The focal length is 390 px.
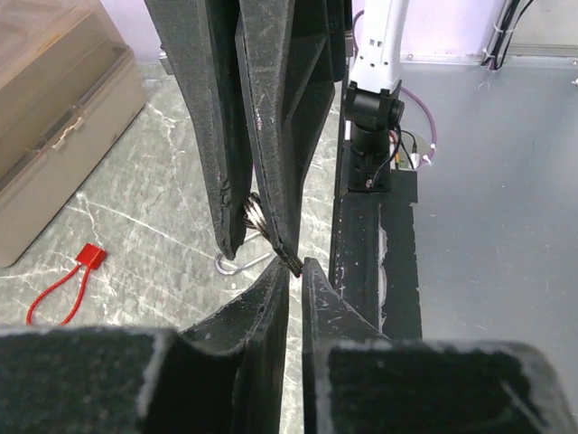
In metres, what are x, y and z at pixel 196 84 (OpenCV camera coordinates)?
(-0.025, -0.036, 0.109)

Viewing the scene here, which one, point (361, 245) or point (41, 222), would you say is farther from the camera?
point (41, 222)

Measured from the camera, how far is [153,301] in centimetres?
56.1

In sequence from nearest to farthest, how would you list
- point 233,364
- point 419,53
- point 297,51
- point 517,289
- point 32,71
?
point 233,364
point 297,51
point 517,289
point 32,71
point 419,53

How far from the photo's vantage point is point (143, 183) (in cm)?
68.6

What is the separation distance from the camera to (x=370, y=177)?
638mm

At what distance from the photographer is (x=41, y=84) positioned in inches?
23.16

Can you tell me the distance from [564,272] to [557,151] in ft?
0.796

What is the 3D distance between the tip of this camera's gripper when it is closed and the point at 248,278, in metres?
0.429

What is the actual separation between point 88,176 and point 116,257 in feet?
0.610

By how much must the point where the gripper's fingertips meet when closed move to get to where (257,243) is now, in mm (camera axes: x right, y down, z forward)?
(-50, 22, 450)

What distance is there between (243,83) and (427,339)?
468mm

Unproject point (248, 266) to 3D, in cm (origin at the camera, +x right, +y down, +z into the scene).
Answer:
(-5.8, 7.2, 57.9)

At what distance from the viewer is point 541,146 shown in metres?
0.657

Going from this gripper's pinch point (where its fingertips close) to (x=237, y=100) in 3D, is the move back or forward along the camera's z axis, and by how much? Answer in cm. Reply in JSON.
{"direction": "back", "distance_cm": 3.4}

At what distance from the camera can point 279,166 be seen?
11.2cm

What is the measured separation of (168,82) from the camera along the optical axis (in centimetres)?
84.1

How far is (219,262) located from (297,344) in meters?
0.169

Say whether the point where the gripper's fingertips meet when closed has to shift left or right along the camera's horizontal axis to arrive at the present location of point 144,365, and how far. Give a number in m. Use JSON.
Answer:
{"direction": "left", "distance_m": 0.016}

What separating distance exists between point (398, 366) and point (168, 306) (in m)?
0.563

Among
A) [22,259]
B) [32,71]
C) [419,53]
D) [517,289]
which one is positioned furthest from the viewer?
[419,53]

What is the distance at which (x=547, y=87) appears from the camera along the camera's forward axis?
743mm

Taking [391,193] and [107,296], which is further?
[391,193]

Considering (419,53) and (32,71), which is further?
(419,53)

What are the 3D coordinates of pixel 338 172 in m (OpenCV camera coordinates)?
(0.085, -0.076, 0.663)

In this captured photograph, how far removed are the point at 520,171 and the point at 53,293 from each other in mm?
756

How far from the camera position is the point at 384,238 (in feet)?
1.902
